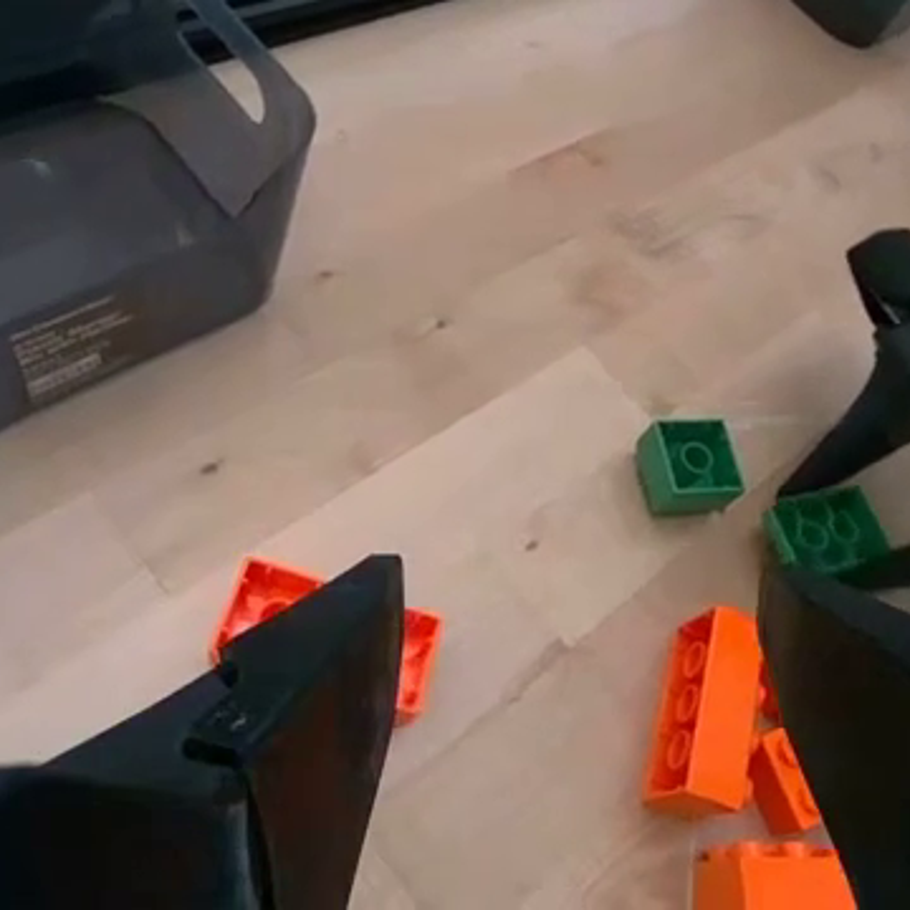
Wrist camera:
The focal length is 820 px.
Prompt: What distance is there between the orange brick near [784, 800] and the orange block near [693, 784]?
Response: Roughly 4.1 cm

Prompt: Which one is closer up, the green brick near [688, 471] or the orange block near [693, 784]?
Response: The orange block

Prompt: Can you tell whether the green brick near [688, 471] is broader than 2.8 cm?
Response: Yes

